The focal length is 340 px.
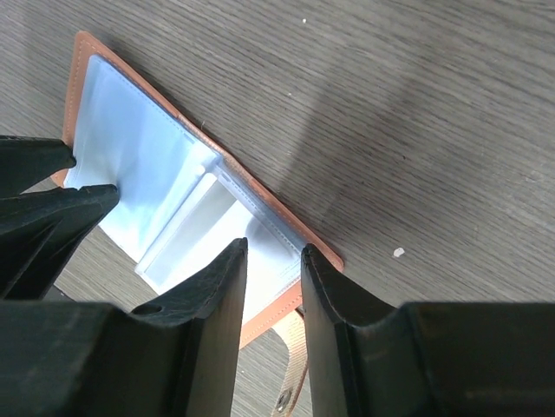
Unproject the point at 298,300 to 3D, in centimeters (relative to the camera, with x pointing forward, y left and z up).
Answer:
(16.7, -1.0, -4.5)

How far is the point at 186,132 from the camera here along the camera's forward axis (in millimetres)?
154

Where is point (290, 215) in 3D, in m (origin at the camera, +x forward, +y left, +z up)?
(0.152, -0.005, -0.003)

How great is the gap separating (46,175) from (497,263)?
0.224m

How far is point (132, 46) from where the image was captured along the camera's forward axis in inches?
6.02

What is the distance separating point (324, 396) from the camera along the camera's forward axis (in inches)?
2.88

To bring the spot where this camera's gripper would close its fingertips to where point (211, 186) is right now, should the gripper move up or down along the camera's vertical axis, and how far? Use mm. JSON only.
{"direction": "up", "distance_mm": 28}

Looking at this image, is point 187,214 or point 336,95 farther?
point 187,214

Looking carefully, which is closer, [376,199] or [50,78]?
[376,199]

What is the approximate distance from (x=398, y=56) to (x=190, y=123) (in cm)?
9.2

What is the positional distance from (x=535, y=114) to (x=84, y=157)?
0.205m

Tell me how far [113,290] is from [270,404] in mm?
133

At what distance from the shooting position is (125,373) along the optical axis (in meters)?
0.039

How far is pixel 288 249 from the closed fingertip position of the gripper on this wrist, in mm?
11

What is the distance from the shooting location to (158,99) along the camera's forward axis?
0.155 m

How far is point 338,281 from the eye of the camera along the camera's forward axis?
97mm

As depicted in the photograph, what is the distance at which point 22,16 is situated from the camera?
0.172 meters

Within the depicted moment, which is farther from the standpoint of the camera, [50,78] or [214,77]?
[50,78]

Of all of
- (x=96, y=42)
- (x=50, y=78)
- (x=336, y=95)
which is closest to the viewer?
(x=336, y=95)

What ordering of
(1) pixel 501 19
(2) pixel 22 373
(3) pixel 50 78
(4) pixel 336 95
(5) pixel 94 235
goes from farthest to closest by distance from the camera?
(5) pixel 94 235
(3) pixel 50 78
(4) pixel 336 95
(1) pixel 501 19
(2) pixel 22 373

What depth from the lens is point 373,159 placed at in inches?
5.09

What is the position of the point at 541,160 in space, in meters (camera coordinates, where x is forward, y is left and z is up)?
(0.108, -0.084, 0.015)

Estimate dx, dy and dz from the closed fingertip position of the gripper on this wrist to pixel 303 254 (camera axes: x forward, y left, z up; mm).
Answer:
(-18, -12, 0)

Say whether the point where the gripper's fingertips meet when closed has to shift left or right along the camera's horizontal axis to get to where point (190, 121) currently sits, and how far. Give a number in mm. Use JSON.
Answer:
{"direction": "left", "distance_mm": 38}

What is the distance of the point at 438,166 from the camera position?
0.397 ft

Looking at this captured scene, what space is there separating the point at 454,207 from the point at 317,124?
0.196 ft
